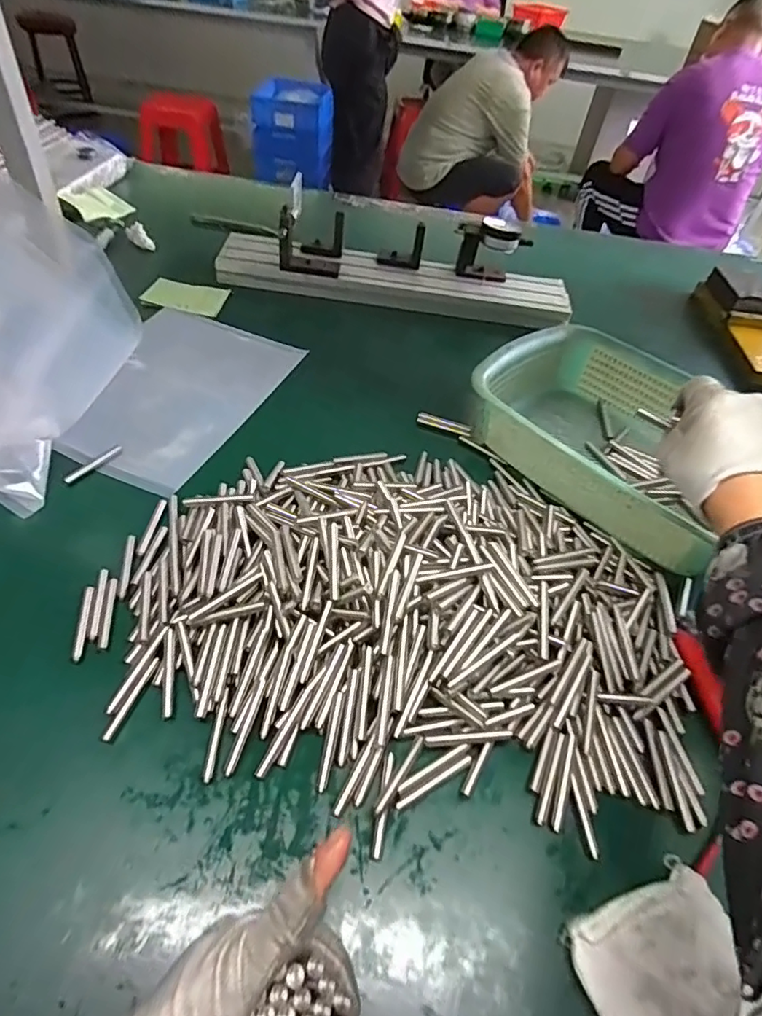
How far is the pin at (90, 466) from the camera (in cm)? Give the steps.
Edges: (64, 483), (121, 447)
Actual size ≈ 6.1 cm
Size in pixels = √((121 - 64)² + (483 - 447)²) = 67 px
Focal length ≈ 540 px
Depth = focal length · actual size / size in pixels = 540 · 6.1 / 67 = 49.2 cm
